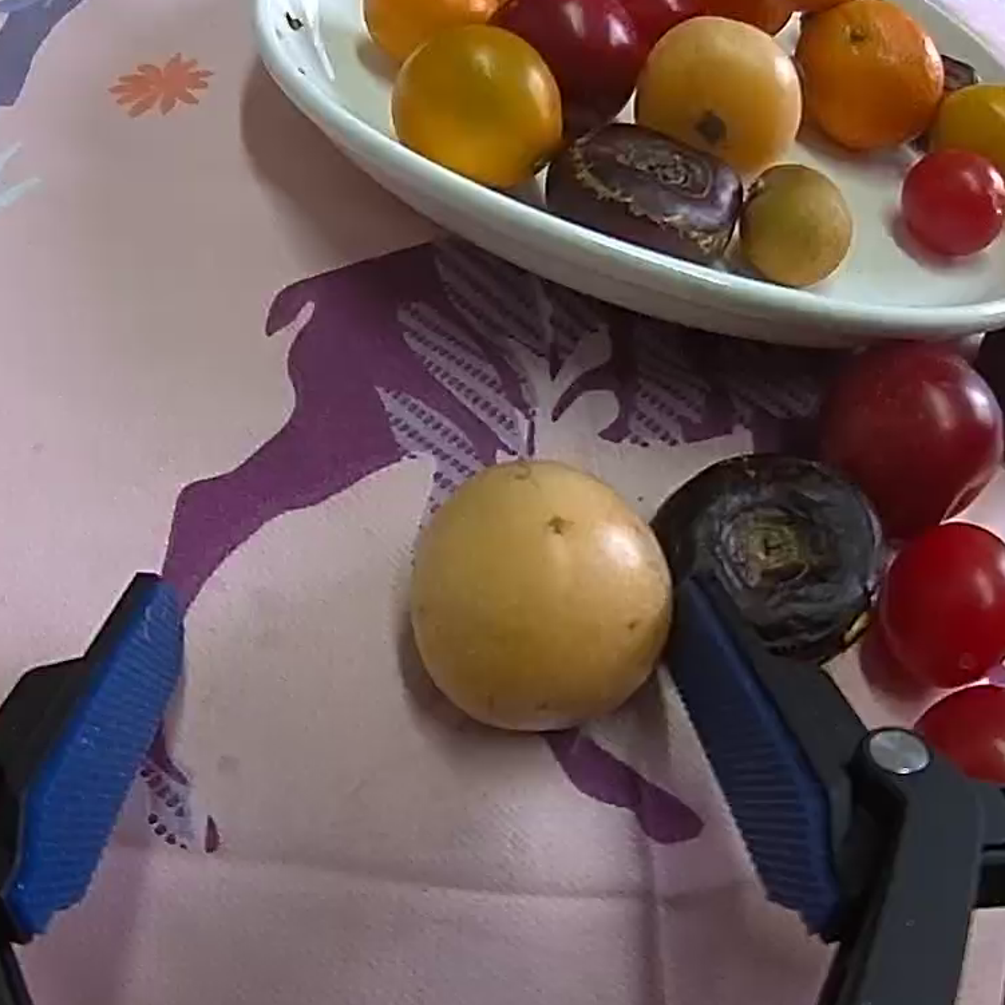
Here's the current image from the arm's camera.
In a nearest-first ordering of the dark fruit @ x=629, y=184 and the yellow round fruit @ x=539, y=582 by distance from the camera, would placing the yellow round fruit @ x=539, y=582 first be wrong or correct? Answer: correct
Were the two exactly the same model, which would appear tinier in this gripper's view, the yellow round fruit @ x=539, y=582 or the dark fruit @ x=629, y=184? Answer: the dark fruit
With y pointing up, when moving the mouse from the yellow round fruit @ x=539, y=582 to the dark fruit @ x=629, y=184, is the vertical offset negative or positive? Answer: positive
